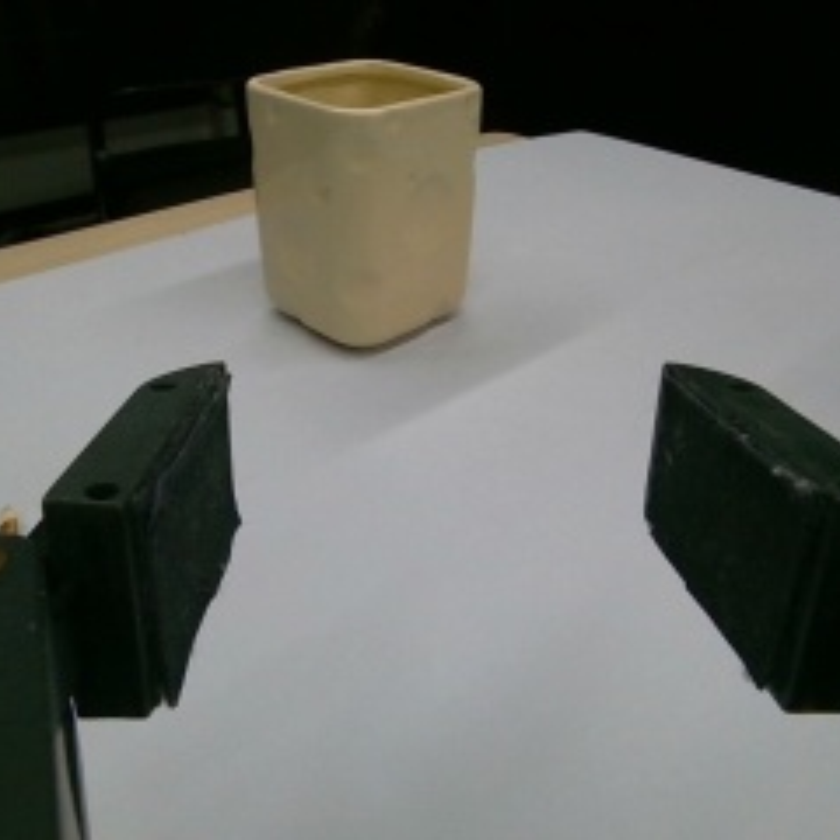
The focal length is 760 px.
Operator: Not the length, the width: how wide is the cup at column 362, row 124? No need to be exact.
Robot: 10 cm
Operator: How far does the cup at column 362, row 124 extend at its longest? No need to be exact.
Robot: 14 cm
